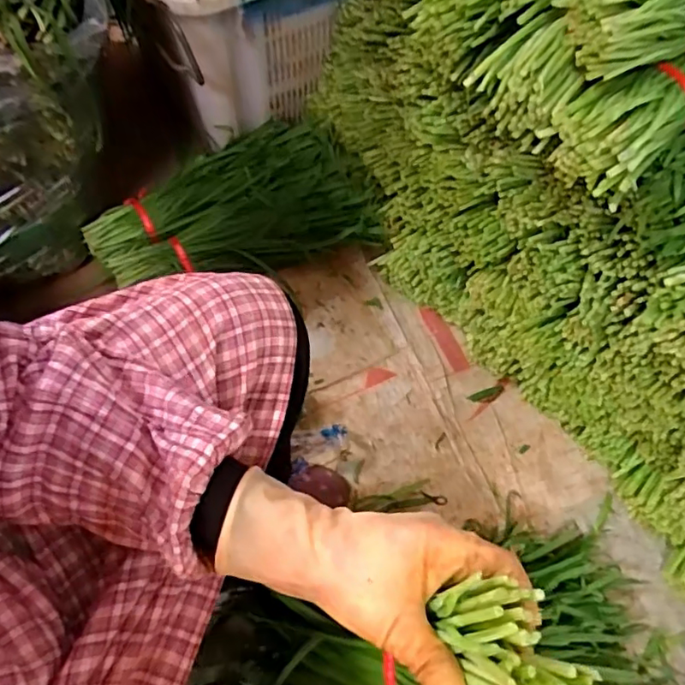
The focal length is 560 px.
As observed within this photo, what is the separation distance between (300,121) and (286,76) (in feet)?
0.249

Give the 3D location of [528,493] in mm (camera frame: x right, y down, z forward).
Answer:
(267, 217, 801)

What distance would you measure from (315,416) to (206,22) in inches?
22.03

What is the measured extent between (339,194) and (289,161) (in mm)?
106

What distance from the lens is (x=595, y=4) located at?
0.485 metres

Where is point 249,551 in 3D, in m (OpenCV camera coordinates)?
(-0.052, 0.118, 0.314)

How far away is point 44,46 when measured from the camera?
589mm

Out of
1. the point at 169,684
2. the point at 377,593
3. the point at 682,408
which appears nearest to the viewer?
the point at 377,593

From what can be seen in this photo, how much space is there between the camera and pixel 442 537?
312mm

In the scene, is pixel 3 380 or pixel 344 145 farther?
pixel 344 145

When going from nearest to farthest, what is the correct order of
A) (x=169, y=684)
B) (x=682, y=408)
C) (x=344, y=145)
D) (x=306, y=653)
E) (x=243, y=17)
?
(x=169, y=684) → (x=306, y=653) → (x=682, y=408) → (x=243, y=17) → (x=344, y=145)

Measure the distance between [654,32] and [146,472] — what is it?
54.2 cm

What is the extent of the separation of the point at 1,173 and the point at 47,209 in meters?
0.090

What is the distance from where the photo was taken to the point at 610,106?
0.518 metres

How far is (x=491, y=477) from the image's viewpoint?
811mm

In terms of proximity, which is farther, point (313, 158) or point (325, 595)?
point (313, 158)

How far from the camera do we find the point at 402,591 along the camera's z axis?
29.9cm

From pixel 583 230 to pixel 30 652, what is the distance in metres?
0.686

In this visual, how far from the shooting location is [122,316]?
39.2 centimetres

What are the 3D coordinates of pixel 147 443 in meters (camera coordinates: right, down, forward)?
(-0.116, 0.060, 0.333)

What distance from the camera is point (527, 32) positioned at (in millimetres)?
566

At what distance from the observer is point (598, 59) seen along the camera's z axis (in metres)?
0.501

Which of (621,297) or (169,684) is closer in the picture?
(169,684)
